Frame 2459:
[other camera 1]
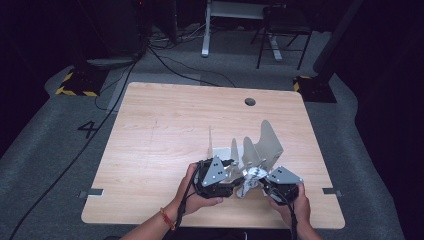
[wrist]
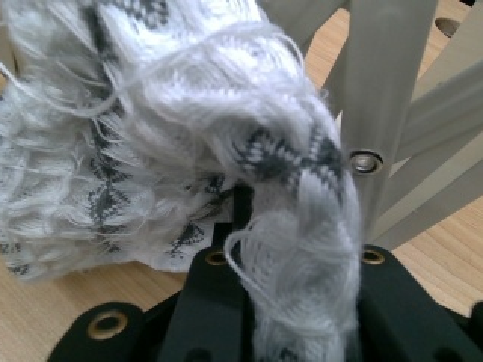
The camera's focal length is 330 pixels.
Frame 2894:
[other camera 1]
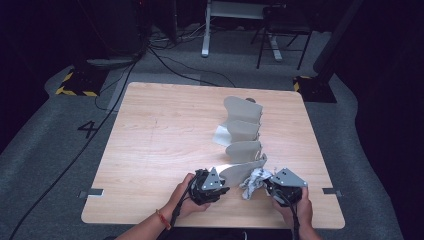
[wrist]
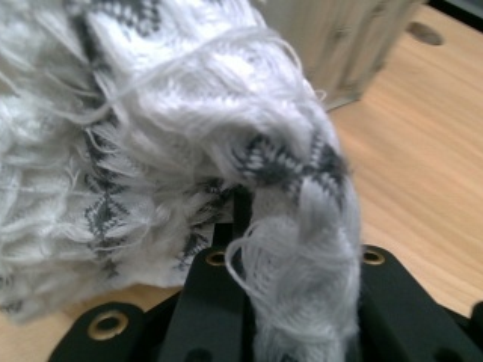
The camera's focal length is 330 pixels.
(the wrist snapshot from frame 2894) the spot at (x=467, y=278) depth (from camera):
18.9 centimetres
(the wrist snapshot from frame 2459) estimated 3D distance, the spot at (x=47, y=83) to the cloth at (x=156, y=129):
3.0 centimetres
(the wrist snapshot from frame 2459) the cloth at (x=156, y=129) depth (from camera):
6.7 centimetres
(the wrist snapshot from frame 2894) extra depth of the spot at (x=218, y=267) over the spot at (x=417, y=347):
2.4 centimetres
